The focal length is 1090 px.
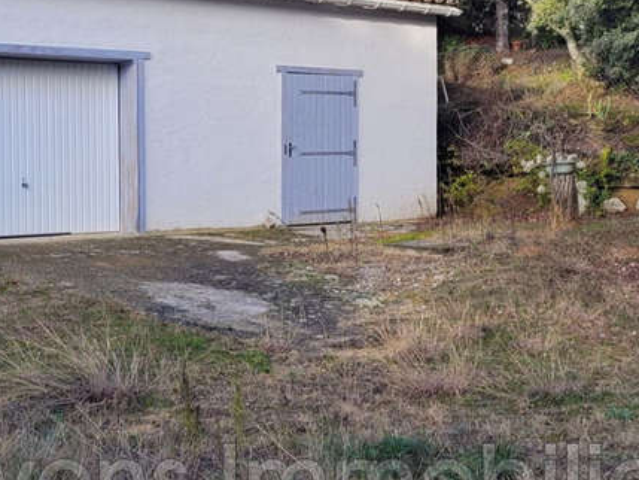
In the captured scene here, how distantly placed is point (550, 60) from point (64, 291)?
1236cm

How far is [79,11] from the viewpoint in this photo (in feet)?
35.7

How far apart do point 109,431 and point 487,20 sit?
17009 millimetres

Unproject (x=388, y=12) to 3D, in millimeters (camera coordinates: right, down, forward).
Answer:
(873, -2903, 13762)

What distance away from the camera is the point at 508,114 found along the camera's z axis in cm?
1490

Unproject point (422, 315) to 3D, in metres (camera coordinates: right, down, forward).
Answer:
(0.67, 0.48, 7.17)

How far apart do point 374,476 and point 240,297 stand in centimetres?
414

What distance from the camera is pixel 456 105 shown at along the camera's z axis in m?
15.8

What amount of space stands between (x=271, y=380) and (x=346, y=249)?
5054 millimetres

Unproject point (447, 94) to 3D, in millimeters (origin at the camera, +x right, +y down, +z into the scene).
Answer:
(1891, -2156, 16031)

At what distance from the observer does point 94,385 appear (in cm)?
511

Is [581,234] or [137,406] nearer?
[137,406]

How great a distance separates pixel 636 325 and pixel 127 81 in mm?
6267

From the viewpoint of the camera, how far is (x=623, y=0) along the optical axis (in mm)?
11367

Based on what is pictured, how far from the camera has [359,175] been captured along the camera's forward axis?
540 inches

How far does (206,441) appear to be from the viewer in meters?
4.43

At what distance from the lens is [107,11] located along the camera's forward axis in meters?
11.1

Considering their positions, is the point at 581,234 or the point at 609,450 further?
the point at 581,234

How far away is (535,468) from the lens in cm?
420

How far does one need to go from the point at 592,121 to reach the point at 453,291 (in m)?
7.04
